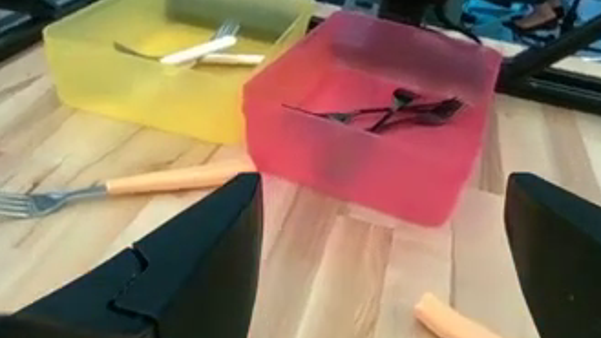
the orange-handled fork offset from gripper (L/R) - left by 22.7 centimetres
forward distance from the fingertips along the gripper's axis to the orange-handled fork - 25.0 centimetres
